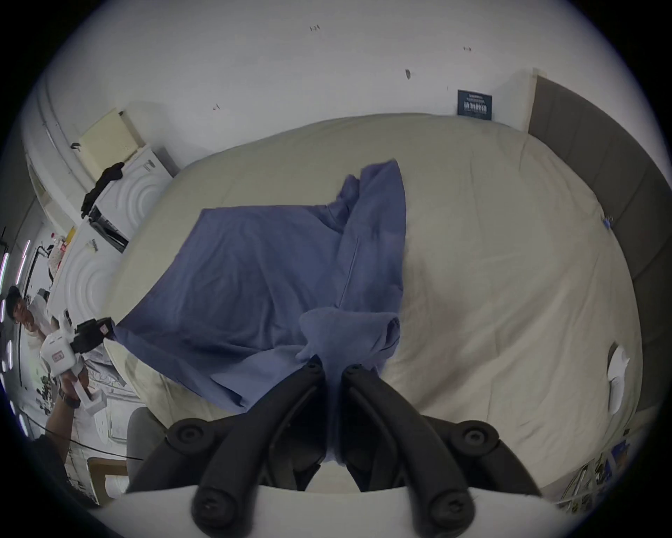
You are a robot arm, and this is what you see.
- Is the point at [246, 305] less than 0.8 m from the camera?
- Yes.
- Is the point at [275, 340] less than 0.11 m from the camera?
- No.
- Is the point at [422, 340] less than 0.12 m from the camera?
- No.
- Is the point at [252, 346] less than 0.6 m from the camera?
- Yes.
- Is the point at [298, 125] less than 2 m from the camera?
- Yes.
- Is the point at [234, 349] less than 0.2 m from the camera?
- No.
